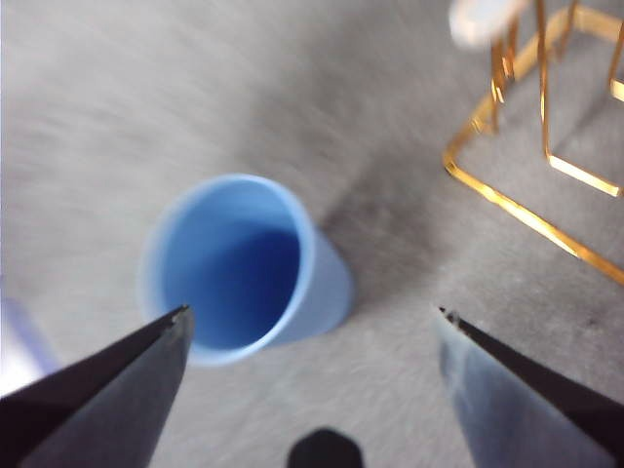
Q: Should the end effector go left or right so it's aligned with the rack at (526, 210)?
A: Measured against the claw, the rack at (526, 210) lies right.
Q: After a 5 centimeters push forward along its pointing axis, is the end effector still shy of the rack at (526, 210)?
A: Yes
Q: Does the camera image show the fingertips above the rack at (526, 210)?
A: No.
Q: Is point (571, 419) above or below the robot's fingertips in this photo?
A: Point (571, 419) appears below the robot's fingertips in the photo.
